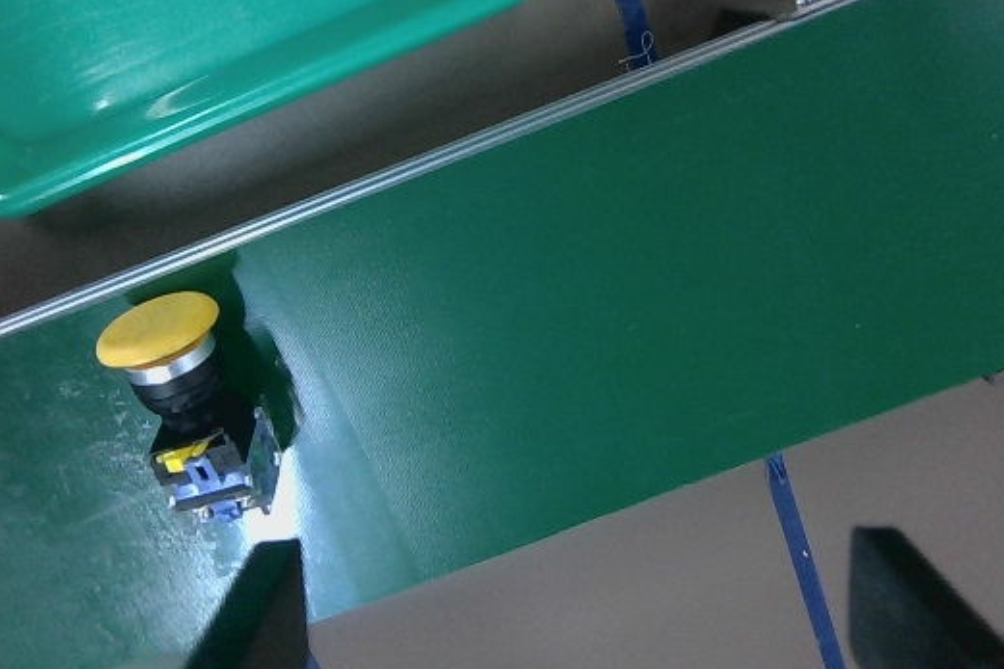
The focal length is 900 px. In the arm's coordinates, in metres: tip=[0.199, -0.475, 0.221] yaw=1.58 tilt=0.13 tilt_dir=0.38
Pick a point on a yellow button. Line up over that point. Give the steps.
Yellow button: pixel (168, 324)
Where the gripper would land: (519, 297)
Error right in the image ≈ -0.114 m
Error up in the image ≈ 0.000 m
Image right, in the arm's axes = (cos(yaw), sin(yaw)) = (cos(1.58), sin(1.58)) = (-0.009, 1.000)
Image up, in the arm's axes = (-sin(yaw), cos(yaw)) = (-1.000, -0.009)
Move = error right × image right + error up × image up = -0.114 × (-0.009, 1.000) + 0.000 × (-1.000, -0.009) = (0.001, -0.114) m
New position = tip + move = (0.199, -0.475) + (0.001, -0.114) = (0.200, -0.589) m
Length of the move = √(0.001² + (-0.114)²) = 0.114 m
Lined up before the move (within 0.02 m)? 0.114 ≥ 0.02, so no
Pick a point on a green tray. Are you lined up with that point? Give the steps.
Green tray: pixel (91, 12)
Where the gripper would land: (519, 297)
Error right in the image ≈ -0.157 m
Error up in the image ≈ 0.100 m
Image right, in the arm's axes = (cos(yaw), sin(yaw)) = (cos(1.58), sin(1.58)) = (-0.009, 1.000)
Image up, in the arm's axes = (-sin(yaw), cos(yaw)) = (-1.000, -0.009)
Move = error right × image right + error up × image up = -0.157 × (-0.009, 1.000) + 0.100 × (-1.000, -0.009) = (-0.099, -0.158) m
New position = tip + move = (0.199, -0.475) + (-0.099, -0.158) = (0.100, -0.633) m
Length of the move = √((-0.099)² + (-0.158)²) = 0.186 m
Lined up (within 0.02 m)? 0.186 ≥ 0.02, so no
